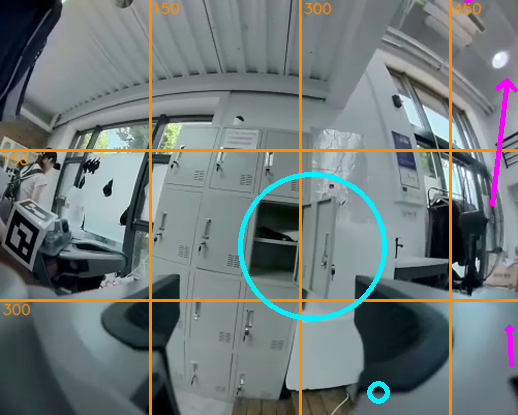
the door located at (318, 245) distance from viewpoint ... 645 millimetres
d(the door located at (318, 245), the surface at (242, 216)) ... 414 millimetres
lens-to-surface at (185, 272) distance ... 796 millimetres
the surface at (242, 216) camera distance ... 835 millimetres
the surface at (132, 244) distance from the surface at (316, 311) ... 2025 millimetres
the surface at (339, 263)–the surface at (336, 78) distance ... 1644 millimetres
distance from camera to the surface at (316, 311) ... 685 millimetres
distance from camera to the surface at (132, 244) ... 1583 millimetres
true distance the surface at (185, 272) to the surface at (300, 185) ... 807 millimetres
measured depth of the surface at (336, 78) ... 1142 millimetres
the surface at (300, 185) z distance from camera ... 850 millimetres
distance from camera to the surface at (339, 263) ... 708 millimetres
